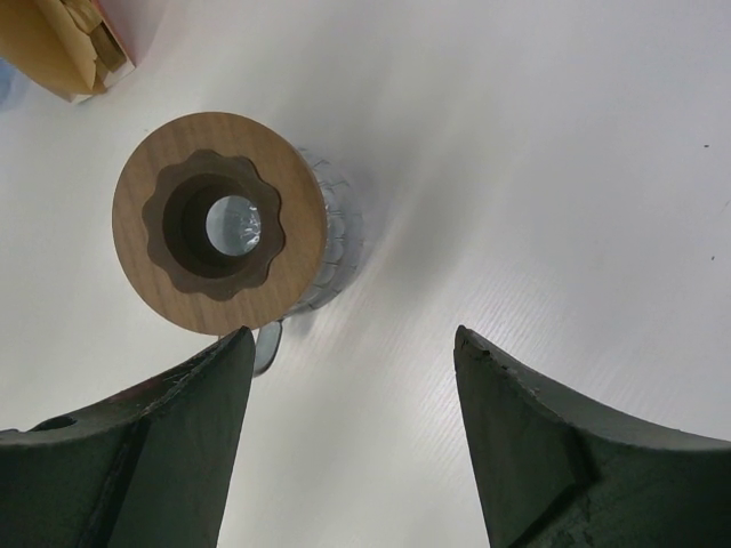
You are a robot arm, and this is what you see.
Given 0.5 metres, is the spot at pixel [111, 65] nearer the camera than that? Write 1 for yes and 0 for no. 1
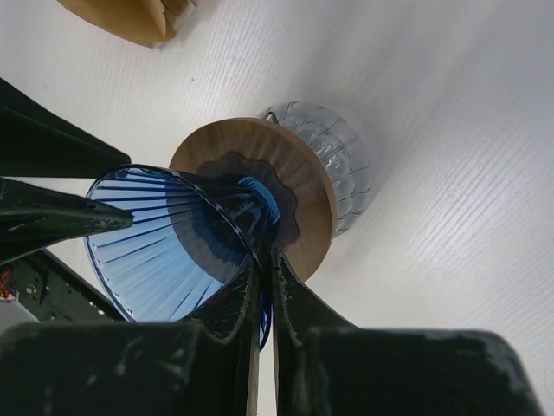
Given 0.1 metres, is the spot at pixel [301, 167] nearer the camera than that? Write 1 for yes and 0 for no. 0
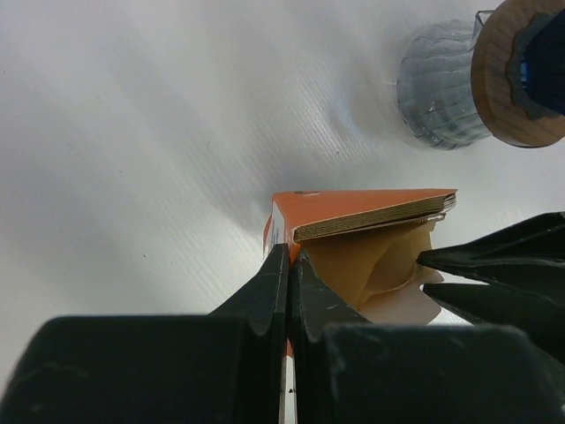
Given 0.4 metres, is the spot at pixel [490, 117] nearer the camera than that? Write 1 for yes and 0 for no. 1
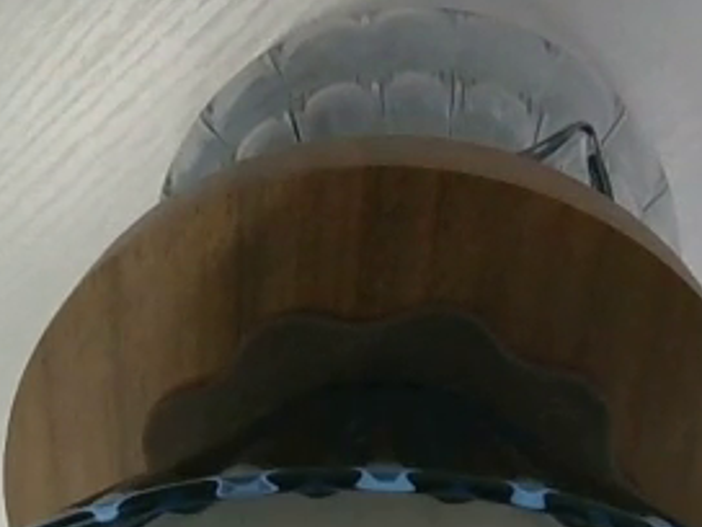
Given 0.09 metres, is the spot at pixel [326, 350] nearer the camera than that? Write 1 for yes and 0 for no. 0
